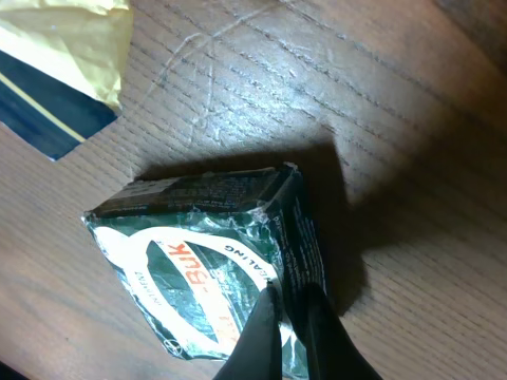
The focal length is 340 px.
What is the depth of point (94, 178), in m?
0.125
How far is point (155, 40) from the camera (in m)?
0.087
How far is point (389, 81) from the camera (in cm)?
7.4
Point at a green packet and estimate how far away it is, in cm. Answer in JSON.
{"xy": [205, 235], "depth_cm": 8.3}
